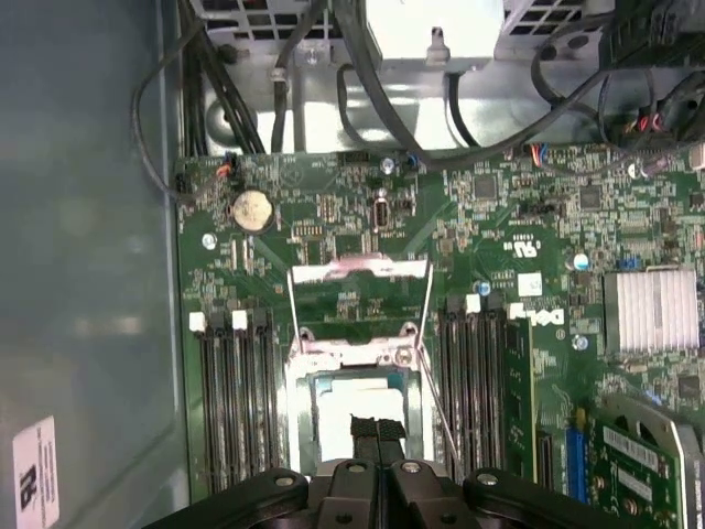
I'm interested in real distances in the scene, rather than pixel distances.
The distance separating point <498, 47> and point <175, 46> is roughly 17.4cm.
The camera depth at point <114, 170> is 16.8cm.
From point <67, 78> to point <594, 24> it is 24.5cm.
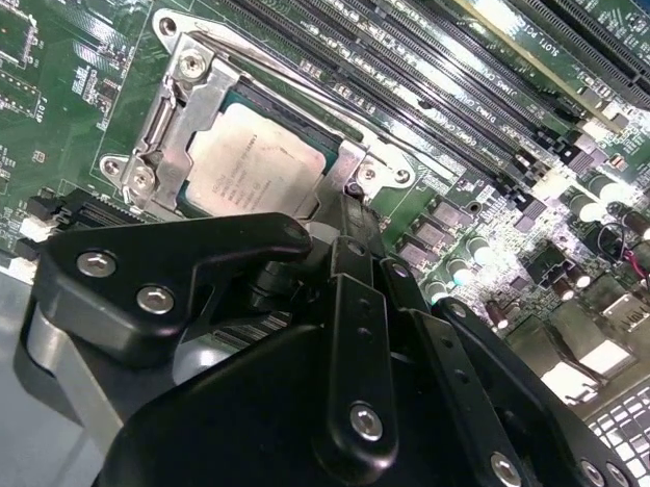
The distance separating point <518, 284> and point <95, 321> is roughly 16.7cm.
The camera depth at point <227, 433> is 6.1cm.
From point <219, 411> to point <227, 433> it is 0.4cm.
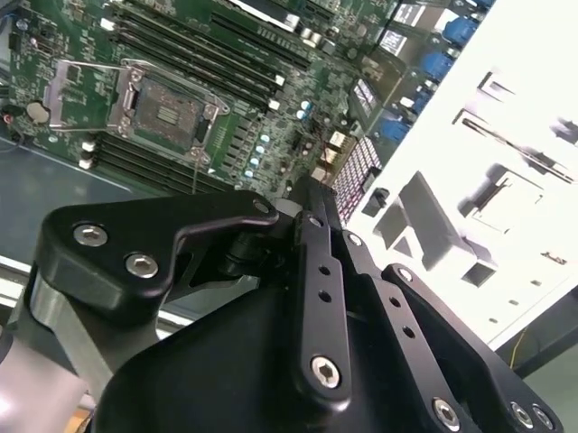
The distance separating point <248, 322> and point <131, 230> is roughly 3.3cm.
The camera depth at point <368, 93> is 26.4cm.
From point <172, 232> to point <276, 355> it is 3.8cm.
